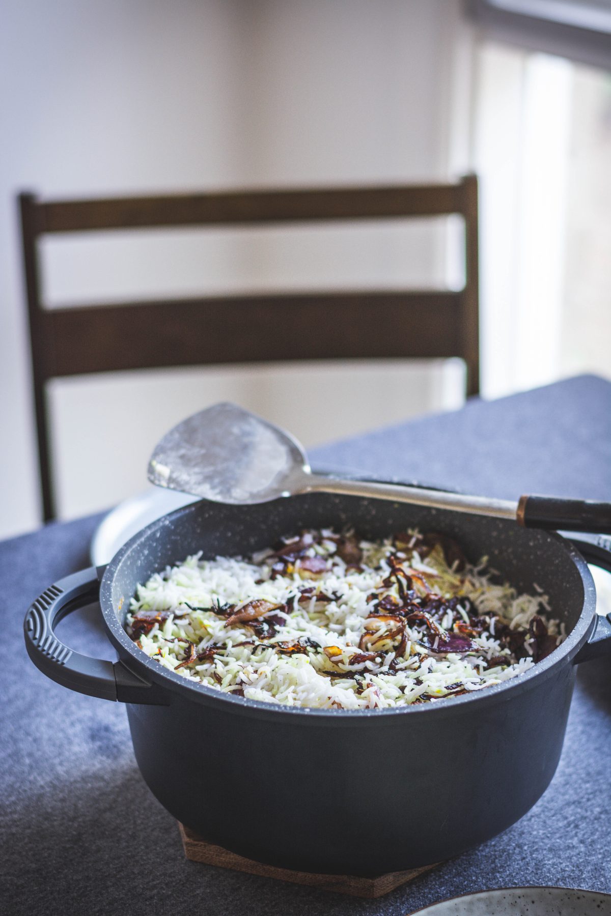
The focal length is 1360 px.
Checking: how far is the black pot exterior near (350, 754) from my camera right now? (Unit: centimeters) 64
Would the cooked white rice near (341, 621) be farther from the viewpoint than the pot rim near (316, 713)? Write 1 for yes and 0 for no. 1
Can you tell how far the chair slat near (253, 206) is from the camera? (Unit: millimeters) 1458
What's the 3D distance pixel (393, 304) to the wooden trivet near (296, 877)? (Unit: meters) 0.87
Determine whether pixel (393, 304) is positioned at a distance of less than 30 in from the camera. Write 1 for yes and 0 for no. 0
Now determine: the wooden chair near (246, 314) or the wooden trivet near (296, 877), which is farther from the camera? wooden chair
